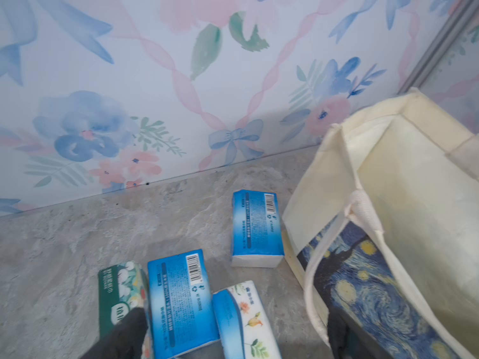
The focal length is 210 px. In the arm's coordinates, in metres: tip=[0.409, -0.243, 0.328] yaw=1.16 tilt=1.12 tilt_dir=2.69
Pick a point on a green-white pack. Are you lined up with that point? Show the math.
Green-white pack: at (117, 297)
Going straight down, the gripper lands at: (223, 348)
Offset right in the picture ≈ -0.148 m
Offset up in the picture ≈ 0.053 m
Picture right, in the arm's axes = (cos(yaw), sin(yaw)) = (cos(1.16), sin(1.16)) = (0.399, 0.917)
Picture up, in the arm's axes = (-sin(yaw), cos(yaw)) = (-0.917, 0.399)
Move = offset right × picture right + offset up × picture up = -0.148 × (0.399, 0.917) + 0.053 × (-0.917, 0.399) = (-0.108, -0.115) m
Target = tip + move = (0.409, -0.243) + (-0.108, -0.115) = (0.301, -0.358) m
Distance to move = √((-0.108)² + (-0.115)²) = 0.158 m
Lined up (within 0.02 m)? 0.158 ≥ 0.02, so no
